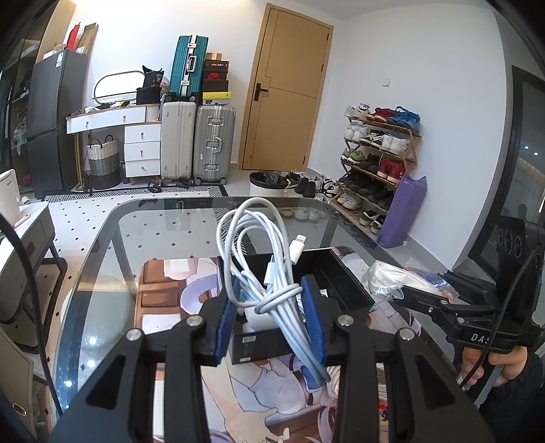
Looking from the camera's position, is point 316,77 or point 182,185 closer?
point 182,185

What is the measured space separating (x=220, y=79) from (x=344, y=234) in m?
1.80

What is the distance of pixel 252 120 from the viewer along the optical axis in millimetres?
2159

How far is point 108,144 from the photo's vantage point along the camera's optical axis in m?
1.32

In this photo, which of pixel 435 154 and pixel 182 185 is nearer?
pixel 435 154

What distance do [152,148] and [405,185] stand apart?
2013mm

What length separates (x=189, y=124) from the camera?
152.2 centimetres

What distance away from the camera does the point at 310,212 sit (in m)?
0.66

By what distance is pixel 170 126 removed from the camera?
146.9 cm

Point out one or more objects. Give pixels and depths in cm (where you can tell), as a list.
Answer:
- printed mat (164, 300): 26.1 cm
- glass table (102, 259)
- coiled white charging cable (262, 259)
- black open box (344, 283): 28.0 cm
- shoe rack (378, 164): 150.3 cm

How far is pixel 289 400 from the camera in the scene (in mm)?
171

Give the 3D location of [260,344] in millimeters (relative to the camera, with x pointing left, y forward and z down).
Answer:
(12, 187, 118)

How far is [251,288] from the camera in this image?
0.11 metres

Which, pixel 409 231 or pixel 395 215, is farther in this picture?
pixel 409 231

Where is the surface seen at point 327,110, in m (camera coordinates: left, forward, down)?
(-0.686, 2.216, -1.412)

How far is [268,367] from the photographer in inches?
8.16

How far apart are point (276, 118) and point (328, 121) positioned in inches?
24.92

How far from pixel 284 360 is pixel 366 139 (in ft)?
5.47
